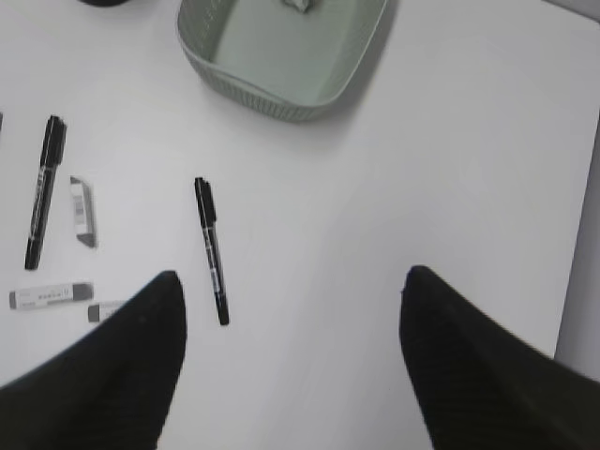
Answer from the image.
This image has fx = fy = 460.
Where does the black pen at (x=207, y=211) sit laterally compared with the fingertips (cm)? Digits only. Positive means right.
-7.6

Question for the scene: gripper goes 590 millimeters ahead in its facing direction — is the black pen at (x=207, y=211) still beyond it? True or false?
false

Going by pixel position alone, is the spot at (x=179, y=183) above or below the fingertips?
above

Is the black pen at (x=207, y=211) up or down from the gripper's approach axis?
down

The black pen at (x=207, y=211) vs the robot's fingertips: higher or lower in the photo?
higher

